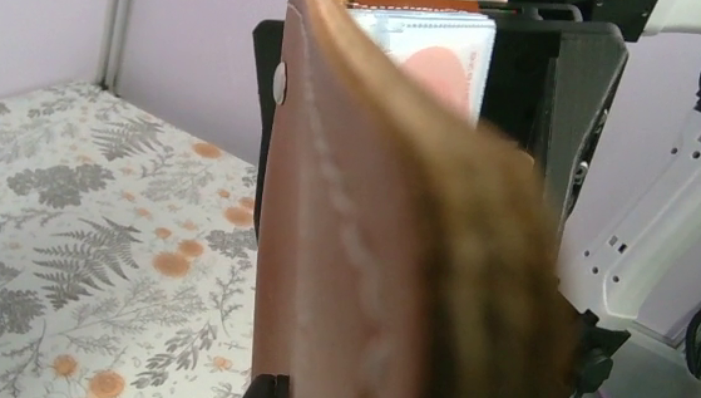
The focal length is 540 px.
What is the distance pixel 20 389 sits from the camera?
39.0cm

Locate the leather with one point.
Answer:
(358, 285)

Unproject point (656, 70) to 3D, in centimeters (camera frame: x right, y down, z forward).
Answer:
(38.5, -16.2, 73.4)

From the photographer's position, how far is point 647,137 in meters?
0.764

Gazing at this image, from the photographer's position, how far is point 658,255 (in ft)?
1.547

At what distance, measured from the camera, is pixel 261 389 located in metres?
0.082

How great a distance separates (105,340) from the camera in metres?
0.459

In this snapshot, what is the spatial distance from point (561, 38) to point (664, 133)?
685 mm

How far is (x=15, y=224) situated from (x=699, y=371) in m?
0.891

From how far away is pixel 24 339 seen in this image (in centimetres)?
42.7

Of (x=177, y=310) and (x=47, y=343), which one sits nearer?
(x=47, y=343)

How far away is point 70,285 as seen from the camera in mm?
496

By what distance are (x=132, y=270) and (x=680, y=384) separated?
2.341 feet

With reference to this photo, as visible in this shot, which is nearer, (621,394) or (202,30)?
(621,394)

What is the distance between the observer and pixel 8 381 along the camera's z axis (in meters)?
0.391

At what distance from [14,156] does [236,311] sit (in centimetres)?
35.4

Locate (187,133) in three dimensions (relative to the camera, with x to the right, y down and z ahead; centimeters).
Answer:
(-26.4, -10.5, 85.3)

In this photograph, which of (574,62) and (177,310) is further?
(177,310)
